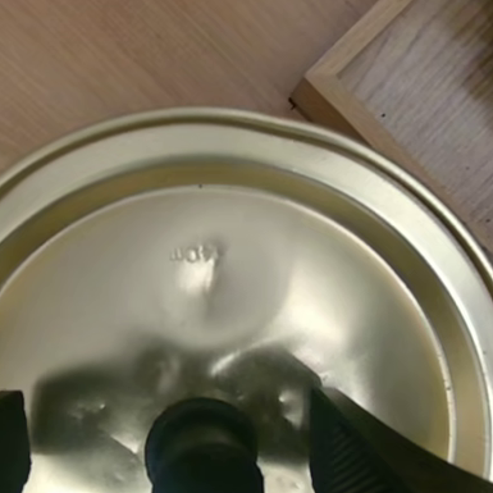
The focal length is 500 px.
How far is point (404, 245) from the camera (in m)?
0.127
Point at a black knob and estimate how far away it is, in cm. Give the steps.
Position in the image: (205, 471)
Edge pixels: (150, 482), (257, 465)
Span in the image = sqrt((257 - 150)**2 + (482 - 465)**2) = 108 px
Actual span ~ 2.2 cm
Depth = focal length * actual span / span in the image = 500 * 2.2 / 108 = 10.2 cm
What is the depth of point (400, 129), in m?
0.191
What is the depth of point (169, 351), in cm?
12.7
